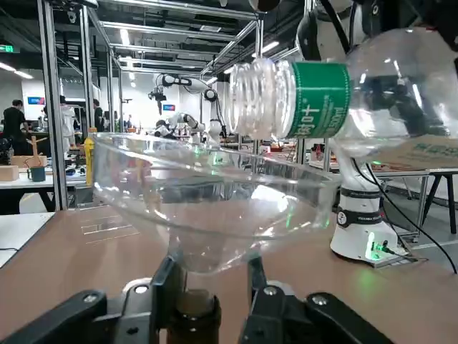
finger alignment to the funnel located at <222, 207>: 0.6 cm right, 4.5 cm up
